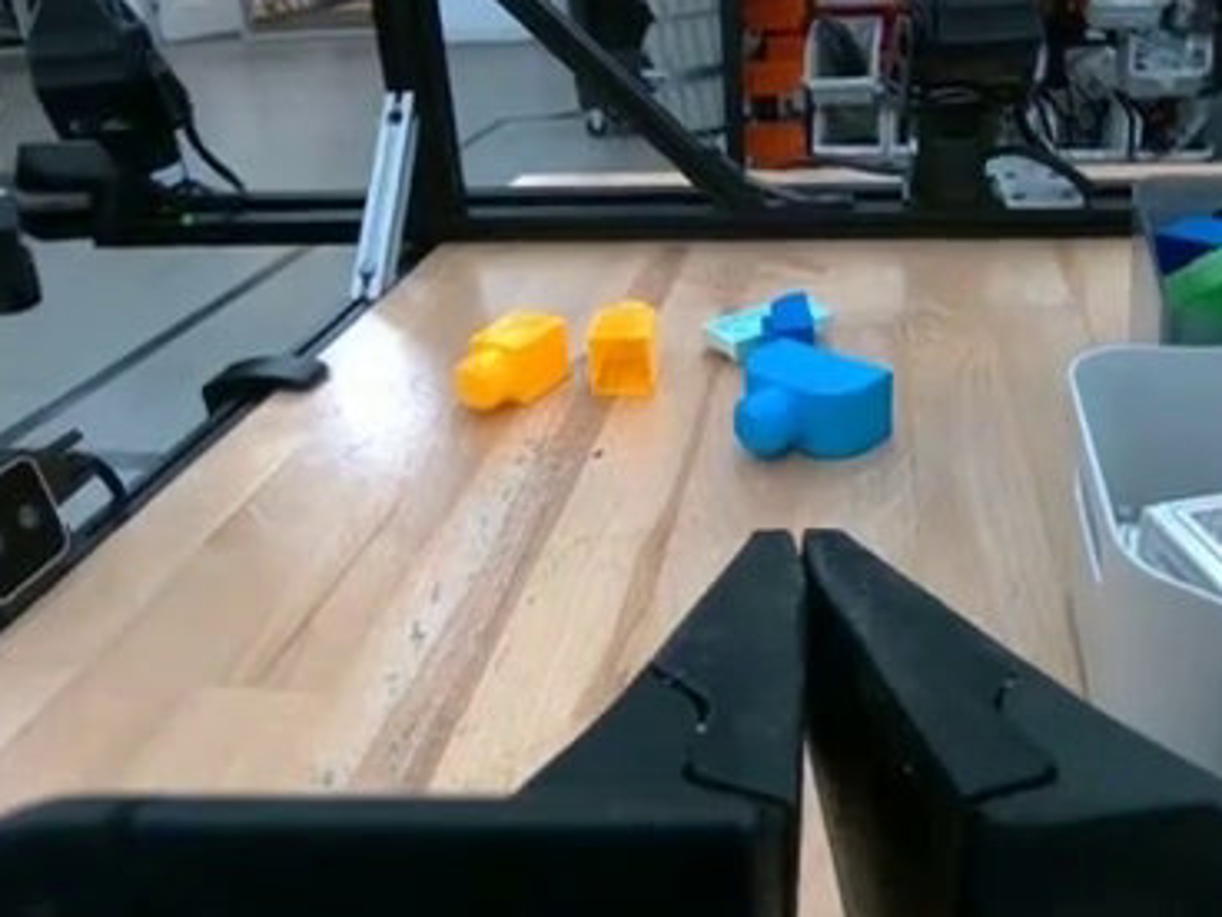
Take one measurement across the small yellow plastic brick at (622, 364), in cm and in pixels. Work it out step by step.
True span ≈ 4.7 cm
Edge pixels: (622, 304), (622, 397)
Span in pixels = 397 - 304 = 93 px
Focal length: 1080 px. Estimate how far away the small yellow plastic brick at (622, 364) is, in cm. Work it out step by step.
Depth = focal length * true span / span in pixels = 1080 * 4.7 / 93 = 54.6 cm
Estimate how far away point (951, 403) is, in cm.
50.8
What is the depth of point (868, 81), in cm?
241.9
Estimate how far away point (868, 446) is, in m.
0.470
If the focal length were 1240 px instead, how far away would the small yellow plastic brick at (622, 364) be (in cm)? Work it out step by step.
Depth = focal length * true span / span in pixels = 1240 * 4.7 / 93 = 62.7 cm
